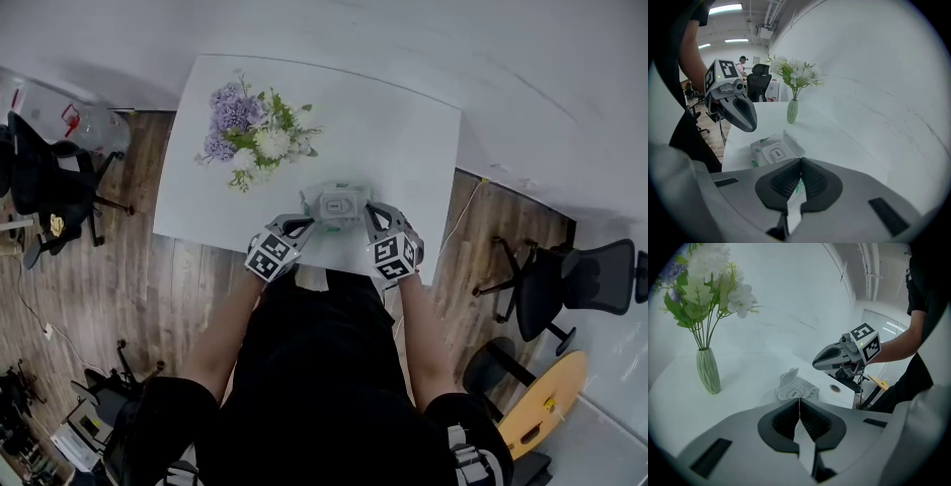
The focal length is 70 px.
The depth of the pack seen at (x=794, y=391) is 21.1 cm.
The estimated depth of the point at (x=837, y=386) from the camera is 40.9 cm.
Measured from the camera, the farther of the point at (x=742, y=375) and the point at (x=767, y=357) is the point at (x=767, y=357).
